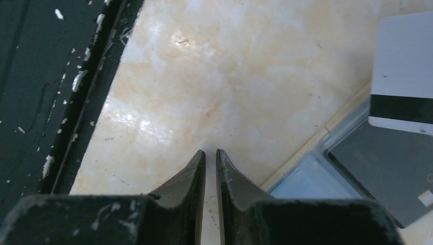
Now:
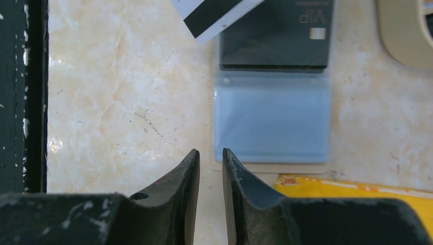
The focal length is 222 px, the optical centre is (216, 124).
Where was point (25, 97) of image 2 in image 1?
[58, 130]
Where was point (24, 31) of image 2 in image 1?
[87, 48]
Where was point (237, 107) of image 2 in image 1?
hidden
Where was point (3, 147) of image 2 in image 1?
[8, 181]
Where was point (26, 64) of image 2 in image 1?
[74, 90]
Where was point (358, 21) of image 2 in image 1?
out of view
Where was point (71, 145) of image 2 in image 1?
hidden
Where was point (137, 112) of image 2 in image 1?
hidden
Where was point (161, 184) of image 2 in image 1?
on the gripper
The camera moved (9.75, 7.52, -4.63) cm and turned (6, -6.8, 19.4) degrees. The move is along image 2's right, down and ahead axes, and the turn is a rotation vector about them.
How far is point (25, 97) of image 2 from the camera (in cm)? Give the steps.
Same point in image 1: (58, 130)
Lens distortion: small
Without the rotation = (58, 130) rotated by (-6, 6.8, -19.4) degrees = (106, 197)
Disparity in y = 197 − 97 = 100 px
Pixels from centre = 197 − 124 = 73 px
Depth = (focal length × move down − pixels from centre × move ahead) / disparity = (222 × 7.52 − 73 × (-4.63)) / 100 = (1669.44 − (-337.99)) / 100 = 2007.43 / 100 = 20.1 cm
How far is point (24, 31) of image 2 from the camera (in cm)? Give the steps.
Same point in image 1: (87, 48)
Lens distortion: small
Without the rotation = (87, 48) rotated by (-6, 6.8, -19.4) degrees = (109, 115)
Disparity in x = 109 − 24 = 85 px
Pixels from centre = 109 − 216 = -107 px
Depth = (focal length × move right − pixels from centre × move ahead) / disparity = (222 × 9.75 − (-107) × (-4.63)) / 85 = (2164.5 − 495.41) / 85 = 1669.09 / 85 = 19.6 cm
